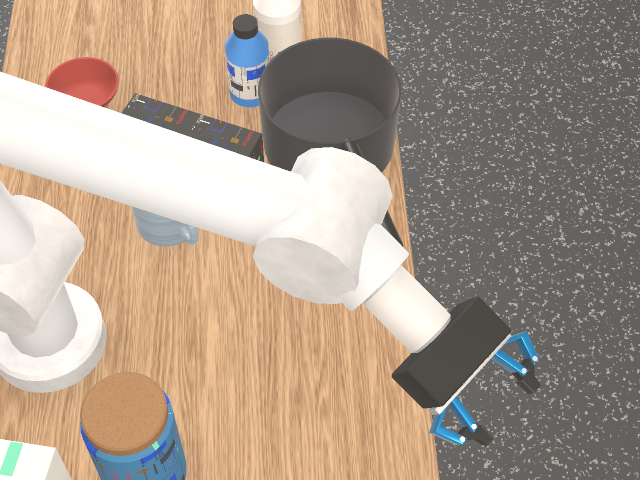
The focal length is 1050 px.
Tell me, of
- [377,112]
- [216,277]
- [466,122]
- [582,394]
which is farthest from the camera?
[466,122]

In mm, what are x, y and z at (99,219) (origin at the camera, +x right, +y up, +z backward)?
(-262, 24, -1245)

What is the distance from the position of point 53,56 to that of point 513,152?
54.69 inches

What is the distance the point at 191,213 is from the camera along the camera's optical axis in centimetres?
87.1

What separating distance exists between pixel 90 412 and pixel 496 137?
177.3cm

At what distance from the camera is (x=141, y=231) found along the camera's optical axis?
1217mm

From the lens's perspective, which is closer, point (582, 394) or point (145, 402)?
point (145, 402)

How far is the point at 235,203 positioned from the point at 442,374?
8.91 inches

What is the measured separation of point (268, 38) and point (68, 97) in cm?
52.5

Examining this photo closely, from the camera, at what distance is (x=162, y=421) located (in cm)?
93.5

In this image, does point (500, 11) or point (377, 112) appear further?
point (500, 11)

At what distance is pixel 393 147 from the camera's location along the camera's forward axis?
1290 millimetres

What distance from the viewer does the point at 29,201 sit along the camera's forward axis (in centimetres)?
100.8

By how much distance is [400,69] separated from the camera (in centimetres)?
267.3

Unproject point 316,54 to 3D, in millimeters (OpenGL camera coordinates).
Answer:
(-4, 231, -1302)

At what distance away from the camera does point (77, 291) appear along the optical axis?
1146 mm

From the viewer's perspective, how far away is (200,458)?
1073 millimetres
